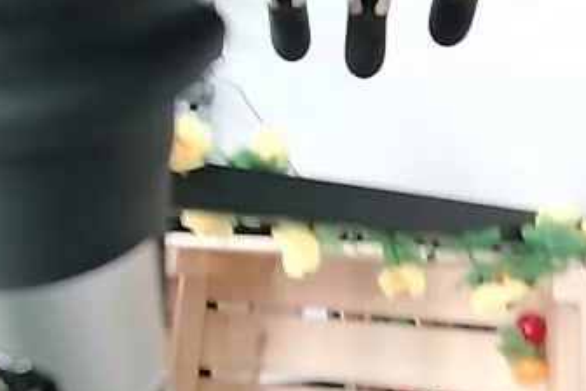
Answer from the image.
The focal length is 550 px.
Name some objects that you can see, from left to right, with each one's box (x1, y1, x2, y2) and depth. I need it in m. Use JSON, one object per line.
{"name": "green leaf", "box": [227, 148, 288, 175], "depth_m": 0.354}
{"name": "green leaf", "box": [370, 234, 401, 265], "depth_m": 0.401}
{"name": "green leaf", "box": [392, 234, 422, 262], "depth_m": 0.407}
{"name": "green leaf", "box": [457, 227, 502, 250], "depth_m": 0.423}
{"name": "green leaf", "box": [485, 248, 563, 283], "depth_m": 0.441}
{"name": "green leaf", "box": [499, 326, 539, 361], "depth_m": 0.564}
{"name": "orange fruit", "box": [511, 358, 548, 388], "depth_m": 0.552}
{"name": "red tomato", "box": [516, 312, 546, 347], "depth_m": 0.558}

